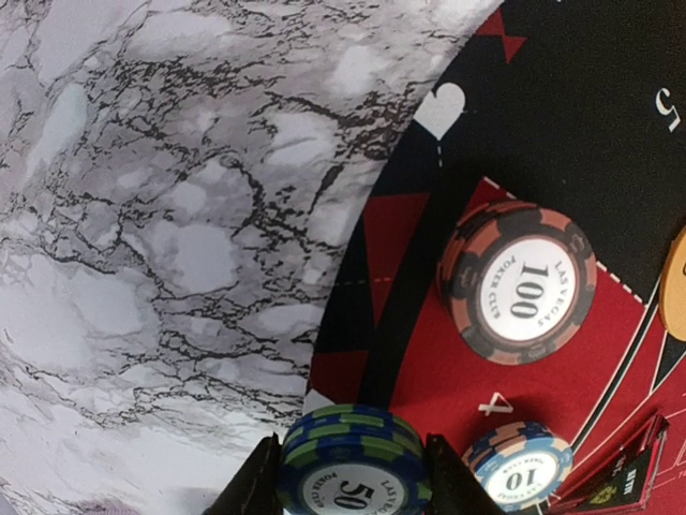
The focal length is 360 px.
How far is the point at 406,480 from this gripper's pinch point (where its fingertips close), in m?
0.022

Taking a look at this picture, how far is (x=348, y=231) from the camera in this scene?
0.097 meters

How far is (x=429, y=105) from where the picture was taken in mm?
85

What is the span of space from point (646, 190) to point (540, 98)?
47 millimetres

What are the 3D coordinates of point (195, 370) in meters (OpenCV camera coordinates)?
(-0.052, 0.036, 0.111)

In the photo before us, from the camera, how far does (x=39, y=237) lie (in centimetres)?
10.1

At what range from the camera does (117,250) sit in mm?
101

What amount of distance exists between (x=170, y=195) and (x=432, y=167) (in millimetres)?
74

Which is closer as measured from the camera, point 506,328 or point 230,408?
point 506,328

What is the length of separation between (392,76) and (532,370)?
0.097 m

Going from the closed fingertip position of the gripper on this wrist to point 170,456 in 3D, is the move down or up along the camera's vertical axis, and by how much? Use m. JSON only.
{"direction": "down", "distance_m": 0.027}

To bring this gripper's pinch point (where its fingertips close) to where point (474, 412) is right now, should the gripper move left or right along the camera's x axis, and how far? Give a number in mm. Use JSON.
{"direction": "right", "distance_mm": 40}

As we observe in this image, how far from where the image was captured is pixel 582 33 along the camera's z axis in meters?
0.076

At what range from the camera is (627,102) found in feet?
0.262

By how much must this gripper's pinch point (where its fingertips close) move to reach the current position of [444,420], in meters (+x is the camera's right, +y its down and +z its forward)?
(0.030, -0.002, 0.016)

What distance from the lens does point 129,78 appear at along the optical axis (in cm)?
8.7

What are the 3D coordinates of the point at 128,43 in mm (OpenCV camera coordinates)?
(-69, -68, 83)

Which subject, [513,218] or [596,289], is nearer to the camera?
[513,218]

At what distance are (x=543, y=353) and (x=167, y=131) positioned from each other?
0.120 meters

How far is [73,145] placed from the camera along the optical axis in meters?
0.092

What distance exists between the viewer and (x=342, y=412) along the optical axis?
8.4cm

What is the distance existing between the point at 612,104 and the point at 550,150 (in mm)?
28

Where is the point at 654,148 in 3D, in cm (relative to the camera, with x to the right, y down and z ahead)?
(9.6, -3.7, 8.3)

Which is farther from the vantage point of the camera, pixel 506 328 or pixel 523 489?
pixel 523 489

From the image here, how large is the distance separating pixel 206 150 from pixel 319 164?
0.033m
